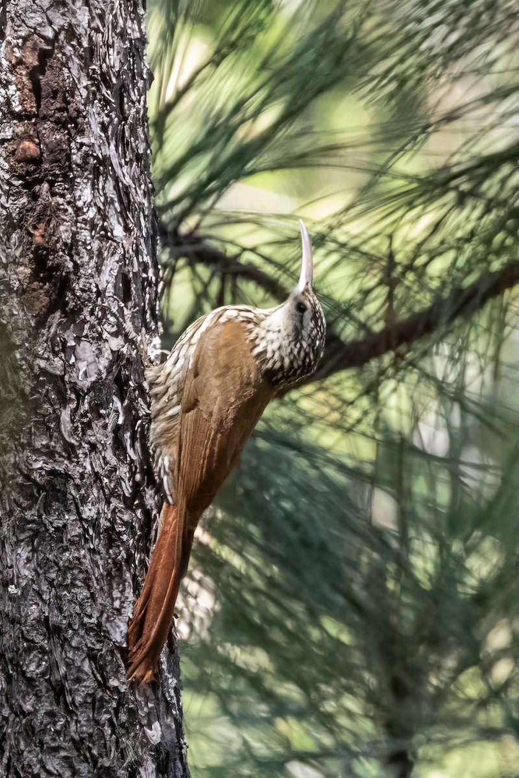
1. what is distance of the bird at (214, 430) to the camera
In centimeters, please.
approximately 48.5 centimeters
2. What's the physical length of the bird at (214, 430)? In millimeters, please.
approximately 220 millimeters
